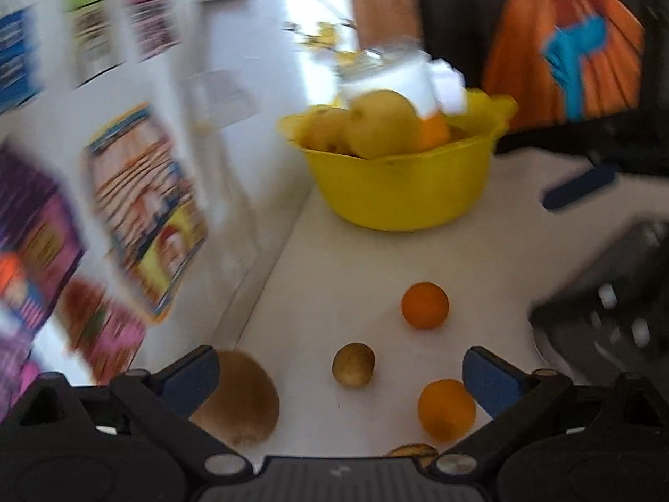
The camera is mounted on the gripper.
Input: Quick check: is the small brown fruit at column 353, row 364 more than 6 centimeters wide?
Output: nope
Input: Horizontally, relative to the small brown fruit at column 353, row 364, is the large kiwi left or right in the picture?
Output: left
Input: In this wrist-camera image, is the yellow bowl at column 404, row 183 closer to the camera than the large kiwi or farther from it?
Output: farther
Input: Horizontally in the photo, is the path from the yellow bowl at column 404, row 183 to the large kiwi to the right or to the left?
Output: left
Input: In the image, going from the small brown fruit at column 353, row 364 to the yellow bowl at column 404, row 183, is the direction up or down?
Output: up
Input: Toward the yellow bowl at column 404, row 183, does the large kiwi need to move up or down in the image?
Output: up
